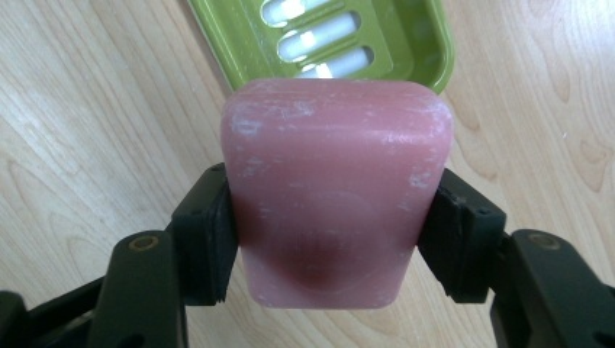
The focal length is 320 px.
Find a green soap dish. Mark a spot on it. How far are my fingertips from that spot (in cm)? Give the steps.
Where the fingertips would meet: pixel (331, 192), depth: about 11.2 cm
Green soap dish: pixel (351, 39), depth: about 15.0 cm
Ahead = object depth - fingertip depth = 15.0 - 11.2 = 3.8 cm
Right of the fingertips: about 1.3 cm
Down from the fingertips: about -7.0 cm
Distance = sqrt(ahead^2 + right^2 + down^2) = sqrt(3.8^2 + 1.3^2 + (-7.0)^2) = 8.1 cm
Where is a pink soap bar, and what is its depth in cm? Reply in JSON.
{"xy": [335, 144], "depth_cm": 6.0}
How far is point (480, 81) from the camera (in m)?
0.174
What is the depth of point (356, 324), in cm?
19.2
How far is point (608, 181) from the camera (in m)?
0.194
